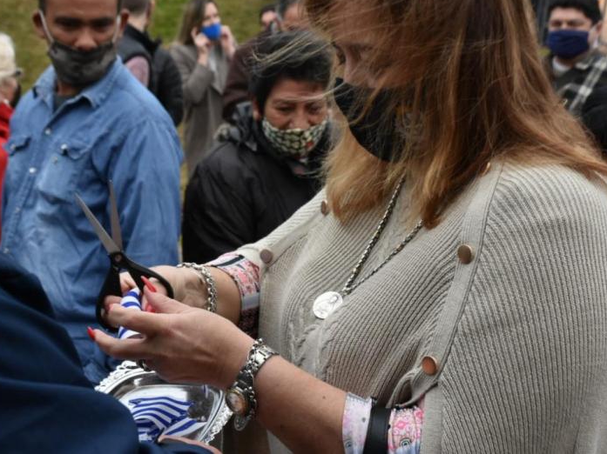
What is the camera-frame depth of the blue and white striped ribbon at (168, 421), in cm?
181.6
